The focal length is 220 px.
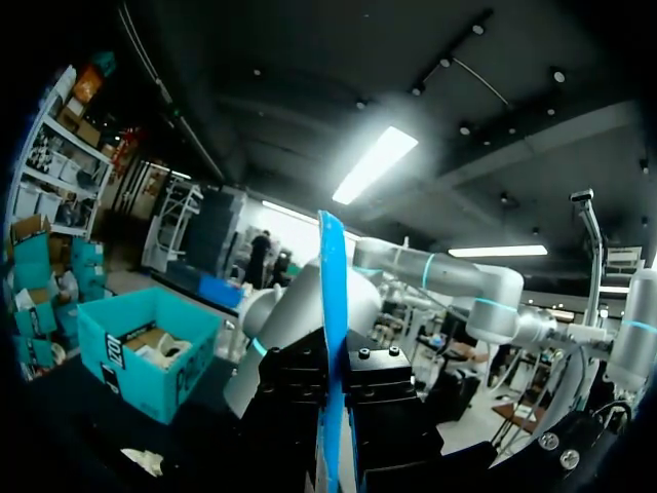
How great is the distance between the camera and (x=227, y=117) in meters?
2.706

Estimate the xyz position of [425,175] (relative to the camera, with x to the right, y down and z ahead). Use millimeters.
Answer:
(1270, -1092, 2729)

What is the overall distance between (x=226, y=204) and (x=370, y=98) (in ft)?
5.880

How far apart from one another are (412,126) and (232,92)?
94.37 inches

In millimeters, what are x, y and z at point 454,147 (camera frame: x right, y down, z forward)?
(1381, -1223, 2028)

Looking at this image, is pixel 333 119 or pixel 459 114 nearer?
pixel 459 114

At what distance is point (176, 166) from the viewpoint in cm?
337.2

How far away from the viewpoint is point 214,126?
272.7cm

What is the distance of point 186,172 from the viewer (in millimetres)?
3603

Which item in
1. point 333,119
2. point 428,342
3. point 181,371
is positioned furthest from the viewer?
point 333,119

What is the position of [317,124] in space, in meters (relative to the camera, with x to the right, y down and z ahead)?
(-0.228, -1.687, 2.503)

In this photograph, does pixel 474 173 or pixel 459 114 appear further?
pixel 474 173

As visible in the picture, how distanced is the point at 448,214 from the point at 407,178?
110.5 centimetres

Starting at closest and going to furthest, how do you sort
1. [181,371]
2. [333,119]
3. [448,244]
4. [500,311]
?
[181,371]
[500,311]
[333,119]
[448,244]

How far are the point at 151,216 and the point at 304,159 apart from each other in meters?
2.971

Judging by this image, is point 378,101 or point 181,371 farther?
point 378,101

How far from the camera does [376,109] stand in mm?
1974

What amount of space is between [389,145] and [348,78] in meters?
0.899

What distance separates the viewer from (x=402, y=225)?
189.74 inches

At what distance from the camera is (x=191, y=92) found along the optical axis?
6.150 ft

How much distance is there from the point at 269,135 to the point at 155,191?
7.822 ft

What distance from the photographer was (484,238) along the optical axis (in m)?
3.539

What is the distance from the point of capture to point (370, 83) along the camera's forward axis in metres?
1.646
